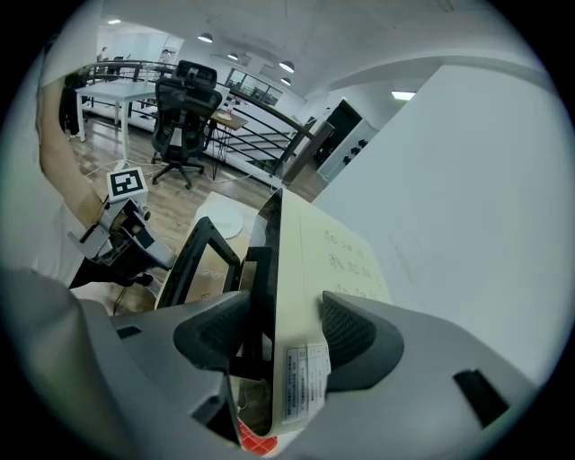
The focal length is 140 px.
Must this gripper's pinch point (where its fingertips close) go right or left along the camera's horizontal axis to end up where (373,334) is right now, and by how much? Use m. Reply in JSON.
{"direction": "right", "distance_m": 0.045}

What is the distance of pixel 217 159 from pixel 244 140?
52.0 cm

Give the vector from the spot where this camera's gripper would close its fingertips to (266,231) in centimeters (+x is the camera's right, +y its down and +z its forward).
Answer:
(-1.4, -4.8, 2.6)

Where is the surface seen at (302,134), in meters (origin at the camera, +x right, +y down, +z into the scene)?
(0.226, -1.386, 1.812)

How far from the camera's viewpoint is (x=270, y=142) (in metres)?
1.921

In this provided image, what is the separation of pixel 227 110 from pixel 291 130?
37.27 inches

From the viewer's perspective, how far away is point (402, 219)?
0.424 m

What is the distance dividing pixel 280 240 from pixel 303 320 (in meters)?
0.073

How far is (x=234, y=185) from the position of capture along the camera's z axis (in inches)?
67.46

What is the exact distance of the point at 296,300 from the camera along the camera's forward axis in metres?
0.093

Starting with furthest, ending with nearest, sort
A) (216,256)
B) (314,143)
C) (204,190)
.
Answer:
(314,143), (204,190), (216,256)

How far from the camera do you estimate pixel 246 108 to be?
5.125 feet

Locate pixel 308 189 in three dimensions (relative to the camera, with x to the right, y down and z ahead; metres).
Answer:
(0.485, -0.845, 3.013)

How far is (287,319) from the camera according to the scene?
0.081m

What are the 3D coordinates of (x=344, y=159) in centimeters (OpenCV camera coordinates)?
(185.2, -216.0, 394.3)

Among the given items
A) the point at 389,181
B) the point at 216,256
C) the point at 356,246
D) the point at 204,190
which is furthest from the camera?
the point at 204,190

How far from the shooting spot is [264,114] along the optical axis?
1.627 metres

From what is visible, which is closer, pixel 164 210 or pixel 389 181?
pixel 389 181

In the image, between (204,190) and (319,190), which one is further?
(319,190)

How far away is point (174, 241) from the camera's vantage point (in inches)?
37.03

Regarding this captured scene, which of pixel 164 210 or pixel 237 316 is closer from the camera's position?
pixel 237 316

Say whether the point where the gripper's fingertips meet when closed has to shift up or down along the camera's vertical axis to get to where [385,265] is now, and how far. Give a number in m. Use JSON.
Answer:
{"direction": "down", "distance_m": 0.094}

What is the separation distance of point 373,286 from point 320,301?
0.098 m

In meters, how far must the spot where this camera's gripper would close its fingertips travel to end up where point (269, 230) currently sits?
0.057

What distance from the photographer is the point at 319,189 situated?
11.211ft

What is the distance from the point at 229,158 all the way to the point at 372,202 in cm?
206.0

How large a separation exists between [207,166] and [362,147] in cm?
409.1
